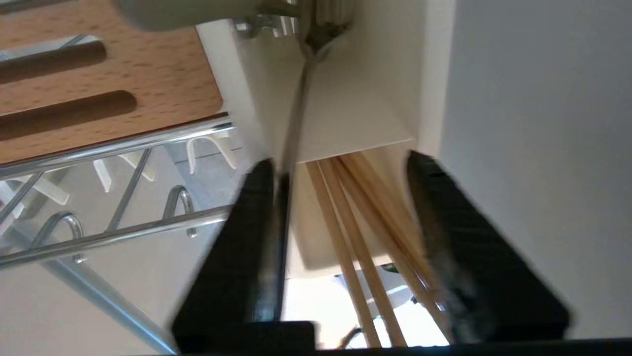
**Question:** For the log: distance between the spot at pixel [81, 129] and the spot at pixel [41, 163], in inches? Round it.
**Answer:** Roughly 1 inch

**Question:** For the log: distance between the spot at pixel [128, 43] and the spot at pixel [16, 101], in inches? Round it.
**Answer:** Roughly 2 inches

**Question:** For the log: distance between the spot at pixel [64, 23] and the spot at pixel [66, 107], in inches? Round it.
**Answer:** Roughly 1 inch

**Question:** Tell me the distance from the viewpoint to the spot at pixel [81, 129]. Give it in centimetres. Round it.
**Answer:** Roughly 11 centimetres

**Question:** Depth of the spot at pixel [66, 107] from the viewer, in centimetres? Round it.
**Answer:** Roughly 11 centimetres

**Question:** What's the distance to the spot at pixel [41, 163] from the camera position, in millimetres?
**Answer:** Roughly 121 millimetres

